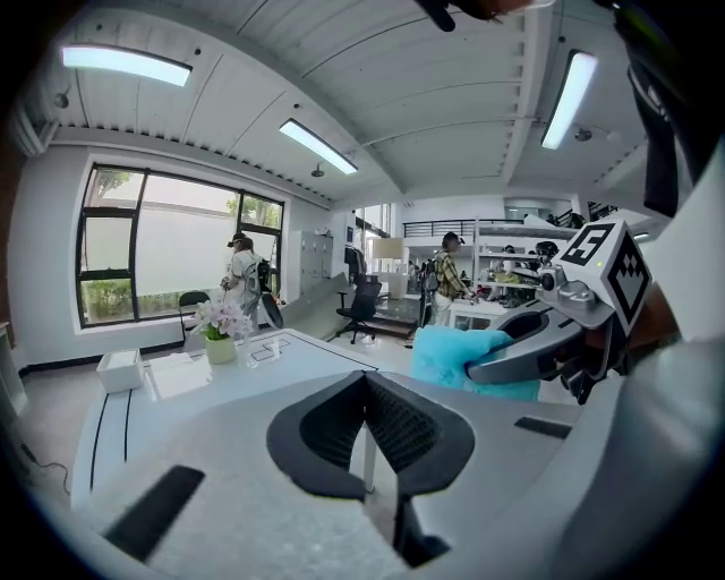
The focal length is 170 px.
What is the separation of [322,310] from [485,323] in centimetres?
274.5

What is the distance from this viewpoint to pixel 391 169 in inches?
101.36

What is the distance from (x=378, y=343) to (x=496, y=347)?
8.426 ft

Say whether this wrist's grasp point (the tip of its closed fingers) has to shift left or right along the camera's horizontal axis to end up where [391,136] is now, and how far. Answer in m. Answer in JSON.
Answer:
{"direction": "right", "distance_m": 0.337}

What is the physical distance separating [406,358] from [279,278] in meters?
2.949

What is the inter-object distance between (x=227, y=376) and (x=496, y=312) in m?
2.040

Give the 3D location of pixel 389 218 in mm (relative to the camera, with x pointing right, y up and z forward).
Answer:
(976, 2478, 5828)

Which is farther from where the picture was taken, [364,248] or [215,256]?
[364,248]

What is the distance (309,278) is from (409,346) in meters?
2.220

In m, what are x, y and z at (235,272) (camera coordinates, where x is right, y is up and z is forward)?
(-1.402, 0.164, 1.642)

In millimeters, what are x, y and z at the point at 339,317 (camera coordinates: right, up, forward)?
(-417, -567, 3127)

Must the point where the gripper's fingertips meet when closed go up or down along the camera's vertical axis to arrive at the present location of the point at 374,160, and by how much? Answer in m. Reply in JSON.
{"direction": "up", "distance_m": 1.859}

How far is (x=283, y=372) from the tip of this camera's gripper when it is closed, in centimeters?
46.8

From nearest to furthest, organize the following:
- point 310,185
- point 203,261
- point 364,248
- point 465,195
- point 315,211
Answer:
point 203,261 < point 465,195 < point 310,185 < point 315,211 < point 364,248

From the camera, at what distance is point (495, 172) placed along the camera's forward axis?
2.134 metres

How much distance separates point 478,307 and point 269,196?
3.989 meters

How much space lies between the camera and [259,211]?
9.647 feet

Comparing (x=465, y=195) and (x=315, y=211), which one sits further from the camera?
(x=315, y=211)

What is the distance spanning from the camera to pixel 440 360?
13.4 centimetres

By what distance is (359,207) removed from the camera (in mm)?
3799

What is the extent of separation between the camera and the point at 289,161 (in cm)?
230.3

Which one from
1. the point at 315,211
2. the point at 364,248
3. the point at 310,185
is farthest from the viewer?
the point at 364,248

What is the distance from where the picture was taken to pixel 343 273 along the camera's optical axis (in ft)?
13.330

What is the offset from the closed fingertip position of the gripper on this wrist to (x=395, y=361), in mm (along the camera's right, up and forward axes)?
(418, -882, 1907)

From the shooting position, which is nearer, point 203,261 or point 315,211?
point 203,261

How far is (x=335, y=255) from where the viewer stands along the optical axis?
395.5 centimetres

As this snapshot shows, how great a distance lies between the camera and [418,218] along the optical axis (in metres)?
6.263
